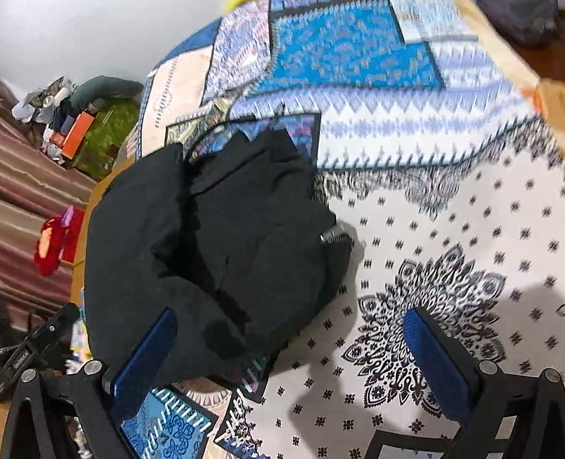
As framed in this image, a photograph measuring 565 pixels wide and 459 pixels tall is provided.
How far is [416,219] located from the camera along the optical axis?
169 mm

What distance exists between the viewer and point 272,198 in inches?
9.14

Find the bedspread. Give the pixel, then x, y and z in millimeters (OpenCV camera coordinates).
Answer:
(470, 230), at (111, 0, 131)

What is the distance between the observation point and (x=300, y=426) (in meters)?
0.138

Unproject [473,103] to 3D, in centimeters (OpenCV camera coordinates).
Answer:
(18.4, -12.4, 19.0)

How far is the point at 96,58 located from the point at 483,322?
75.47 inches

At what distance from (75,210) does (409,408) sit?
1404mm

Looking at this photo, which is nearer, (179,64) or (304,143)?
(304,143)

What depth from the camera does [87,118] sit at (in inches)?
44.01

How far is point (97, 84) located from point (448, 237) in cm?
172.7

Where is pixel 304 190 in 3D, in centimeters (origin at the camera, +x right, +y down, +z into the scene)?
(1.8, -3.2, 22.0)

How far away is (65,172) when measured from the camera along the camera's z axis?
52.88 inches

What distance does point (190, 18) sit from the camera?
98.1 cm

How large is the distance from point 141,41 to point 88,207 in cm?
97.1

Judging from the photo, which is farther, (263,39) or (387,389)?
(263,39)

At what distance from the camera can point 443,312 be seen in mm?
123

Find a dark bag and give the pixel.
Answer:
(519, 12)

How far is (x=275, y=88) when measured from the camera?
1.008ft

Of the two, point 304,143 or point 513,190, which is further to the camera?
point 304,143
